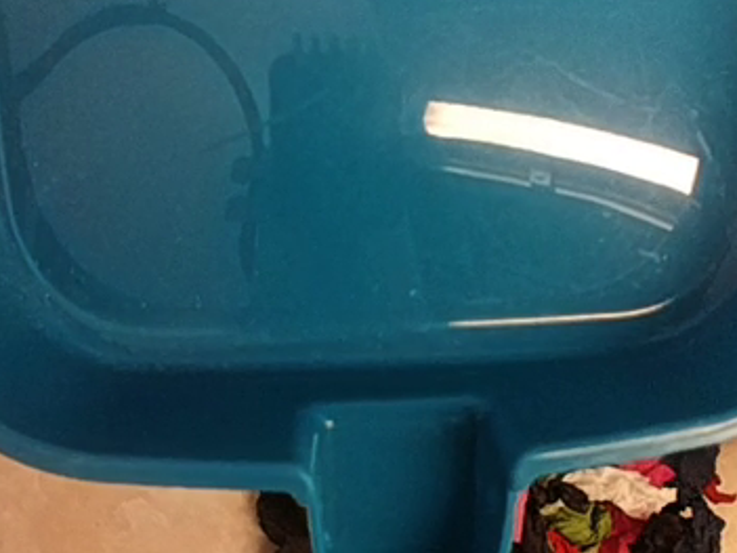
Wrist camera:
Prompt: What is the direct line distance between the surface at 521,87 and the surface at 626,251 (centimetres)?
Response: 2.4 cm.

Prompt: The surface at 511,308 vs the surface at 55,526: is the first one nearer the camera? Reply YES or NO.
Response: YES.

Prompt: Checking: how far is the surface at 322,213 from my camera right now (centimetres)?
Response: 8.9 cm.

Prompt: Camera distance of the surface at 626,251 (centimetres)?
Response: 8.9 cm.

